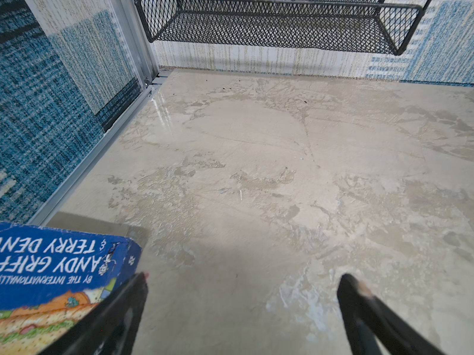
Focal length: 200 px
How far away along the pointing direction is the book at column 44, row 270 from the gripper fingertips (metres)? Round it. It's 0.04 metres.
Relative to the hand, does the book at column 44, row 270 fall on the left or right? Left, that's it.
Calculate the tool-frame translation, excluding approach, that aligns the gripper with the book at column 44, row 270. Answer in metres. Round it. Move the gripper 0.14 metres to the left and 0.04 metres down.
